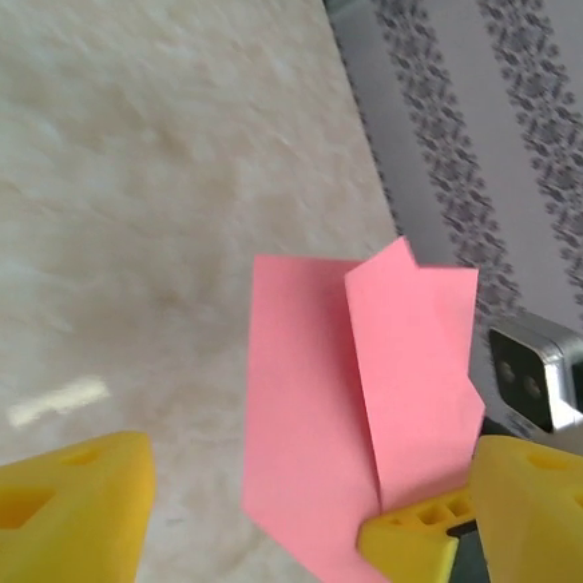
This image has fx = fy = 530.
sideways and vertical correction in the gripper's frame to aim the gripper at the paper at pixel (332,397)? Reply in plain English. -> It's 7 mm right and 54 mm down.
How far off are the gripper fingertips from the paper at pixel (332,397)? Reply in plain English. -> Roughly 98 mm.
